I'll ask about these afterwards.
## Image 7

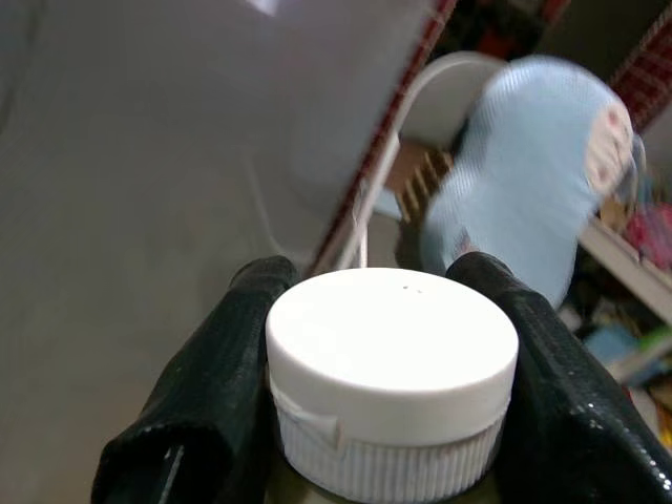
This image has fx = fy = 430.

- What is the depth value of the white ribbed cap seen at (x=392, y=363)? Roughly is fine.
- approximately 0.06 metres
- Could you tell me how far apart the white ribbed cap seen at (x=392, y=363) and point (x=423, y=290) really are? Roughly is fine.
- approximately 0.02 metres
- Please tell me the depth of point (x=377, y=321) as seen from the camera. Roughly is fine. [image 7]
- approximately 0.06 metres
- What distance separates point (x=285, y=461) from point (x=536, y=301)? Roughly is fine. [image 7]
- approximately 0.05 metres
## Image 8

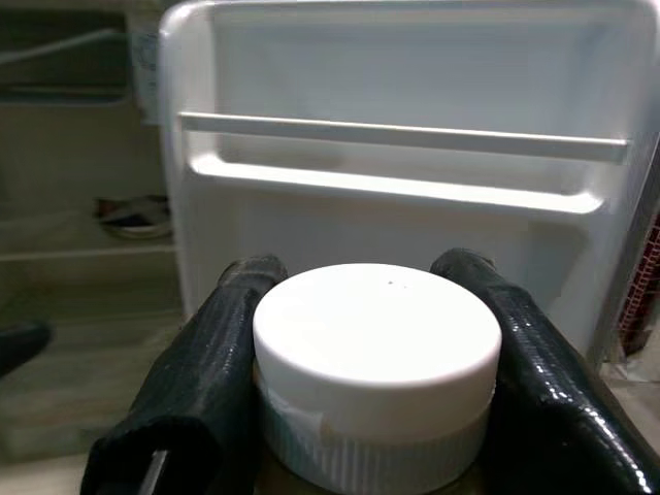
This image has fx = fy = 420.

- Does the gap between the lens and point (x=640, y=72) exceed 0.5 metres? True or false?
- false
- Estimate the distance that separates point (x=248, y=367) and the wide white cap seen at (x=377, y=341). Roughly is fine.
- approximately 0.02 metres
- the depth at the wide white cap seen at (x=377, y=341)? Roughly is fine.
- approximately 0.06 metres
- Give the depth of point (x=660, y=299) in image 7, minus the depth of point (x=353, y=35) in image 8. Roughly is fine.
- 0.87 metres
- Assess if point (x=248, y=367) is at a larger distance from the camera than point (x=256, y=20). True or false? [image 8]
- false
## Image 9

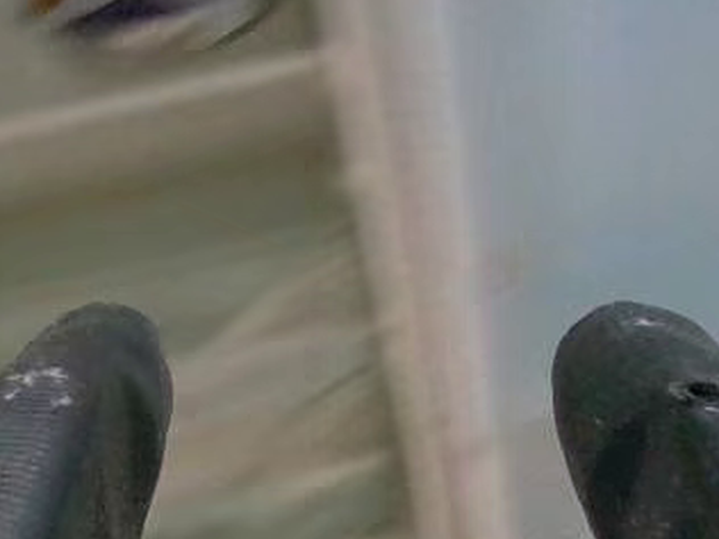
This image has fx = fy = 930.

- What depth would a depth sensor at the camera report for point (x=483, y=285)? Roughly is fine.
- approximately 0.28 metres
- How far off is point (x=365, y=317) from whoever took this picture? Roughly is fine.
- approximately 0.55 metres
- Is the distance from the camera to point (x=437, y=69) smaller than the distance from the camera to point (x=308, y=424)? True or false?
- true
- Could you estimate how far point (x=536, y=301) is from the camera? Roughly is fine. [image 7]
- approximately 0.07 metres
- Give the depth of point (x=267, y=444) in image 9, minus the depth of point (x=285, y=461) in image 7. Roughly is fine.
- 0.55 metres
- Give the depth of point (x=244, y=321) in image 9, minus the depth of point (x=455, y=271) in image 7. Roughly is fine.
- 0.45 metres
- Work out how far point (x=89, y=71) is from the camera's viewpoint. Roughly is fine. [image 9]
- approximately 0.47 metres
